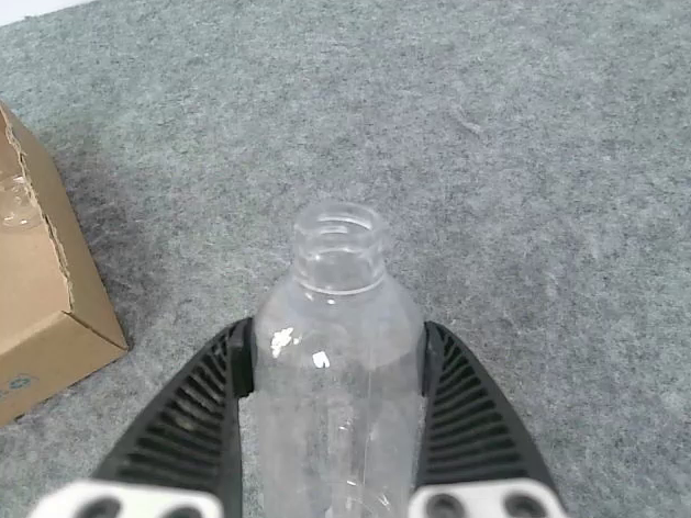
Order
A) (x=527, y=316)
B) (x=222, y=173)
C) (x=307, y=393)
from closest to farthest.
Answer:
(x=307, y=393) → (x=527, y=316) → (x=222, y=173)

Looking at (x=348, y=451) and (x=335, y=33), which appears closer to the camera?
(x=348, y=451)

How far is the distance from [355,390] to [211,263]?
6.58 inches

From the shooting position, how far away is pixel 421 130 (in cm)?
30.6

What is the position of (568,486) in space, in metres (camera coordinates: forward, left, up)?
(0.206, -0.093, -0.096)

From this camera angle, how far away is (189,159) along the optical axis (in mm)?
316

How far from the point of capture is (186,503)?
74 millimetres

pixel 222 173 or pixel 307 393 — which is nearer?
pixel 307 393

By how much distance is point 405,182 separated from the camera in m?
0.289

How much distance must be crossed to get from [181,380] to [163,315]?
0.171 metres

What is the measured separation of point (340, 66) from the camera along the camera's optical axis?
13.44 inches

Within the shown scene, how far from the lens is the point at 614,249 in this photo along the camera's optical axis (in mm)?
254

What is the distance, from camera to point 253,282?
0.882ft

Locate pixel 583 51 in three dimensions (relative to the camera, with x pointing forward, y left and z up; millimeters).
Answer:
(324, -157, 137)

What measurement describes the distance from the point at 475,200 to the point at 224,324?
152mm

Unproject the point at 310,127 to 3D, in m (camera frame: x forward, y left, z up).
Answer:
(0.318, 0.022, 0.084)

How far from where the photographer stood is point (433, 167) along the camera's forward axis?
29.2 centimetres

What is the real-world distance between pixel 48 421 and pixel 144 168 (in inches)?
6.10

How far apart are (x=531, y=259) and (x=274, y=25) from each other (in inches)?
10.04

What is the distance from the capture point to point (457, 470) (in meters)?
0.085

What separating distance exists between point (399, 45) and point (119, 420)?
28.9 cm

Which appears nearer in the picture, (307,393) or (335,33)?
(307,393)

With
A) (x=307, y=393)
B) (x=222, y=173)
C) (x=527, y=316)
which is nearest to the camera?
(x=307, y=393)
